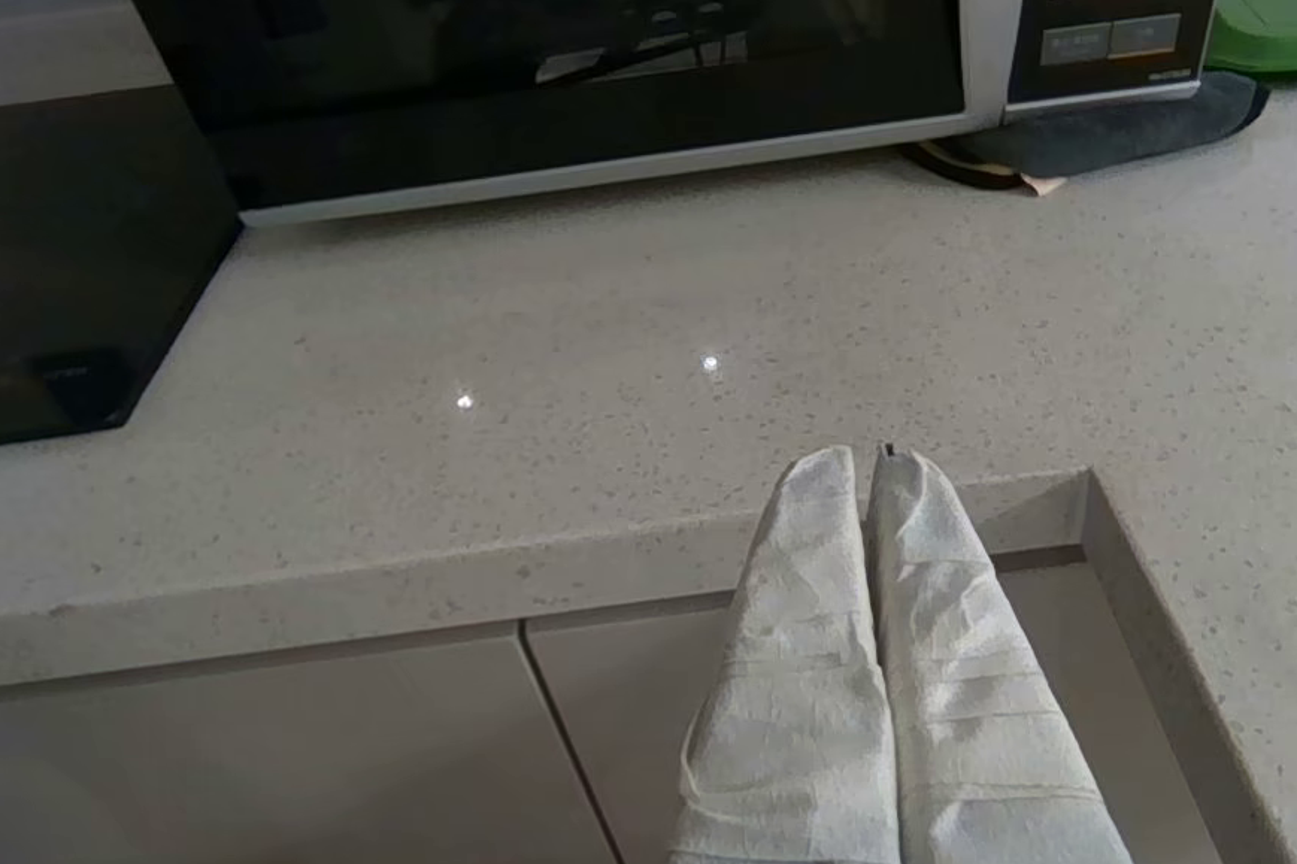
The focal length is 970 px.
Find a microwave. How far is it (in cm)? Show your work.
Pixel: (378, 100)
Endpoints: (190, 109), (1060, 109)
Apparent span = 1060 - 190 = 870 px
Real span ≈ 40.8 cm
Depth = focal length * real span / apparent span = 970 * 40.8 / 870 = 45.5 cm
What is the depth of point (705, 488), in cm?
35.2
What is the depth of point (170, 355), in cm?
46.5
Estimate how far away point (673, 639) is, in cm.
35.3
